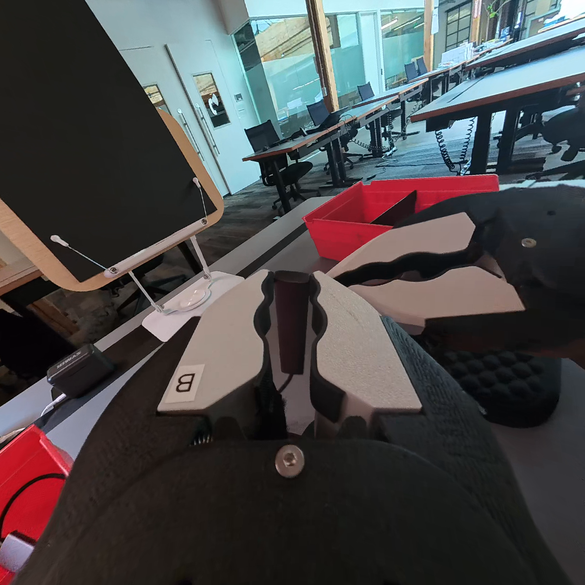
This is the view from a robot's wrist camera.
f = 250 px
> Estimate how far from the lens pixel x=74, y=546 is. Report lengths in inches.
1.5 inches
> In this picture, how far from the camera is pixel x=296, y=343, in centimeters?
14.9 centimeters
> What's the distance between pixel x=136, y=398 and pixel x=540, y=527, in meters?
0.282 meters
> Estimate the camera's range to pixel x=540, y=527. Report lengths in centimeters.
17.5 centimeters
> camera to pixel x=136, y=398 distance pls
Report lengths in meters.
0.068 meters
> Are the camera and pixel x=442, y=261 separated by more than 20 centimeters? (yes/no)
No
